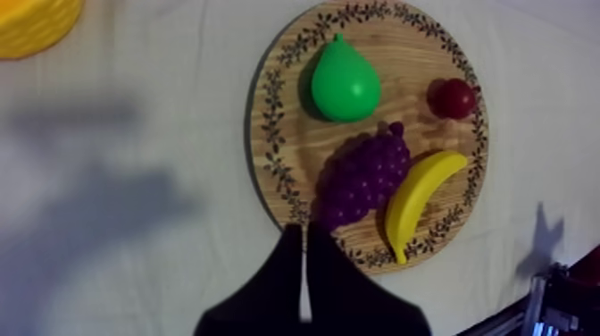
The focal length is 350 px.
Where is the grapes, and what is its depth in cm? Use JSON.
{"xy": [365, 174], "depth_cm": 32.5}
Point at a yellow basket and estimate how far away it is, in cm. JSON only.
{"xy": [31, 23], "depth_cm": 19.7}
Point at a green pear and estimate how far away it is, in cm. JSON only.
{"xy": [345, 83], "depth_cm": 31.7}
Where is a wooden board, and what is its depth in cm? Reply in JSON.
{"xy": [277, 134], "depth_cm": 34.7}
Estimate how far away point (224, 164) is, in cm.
33.9
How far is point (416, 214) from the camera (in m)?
0.37
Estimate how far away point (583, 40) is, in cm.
58.8
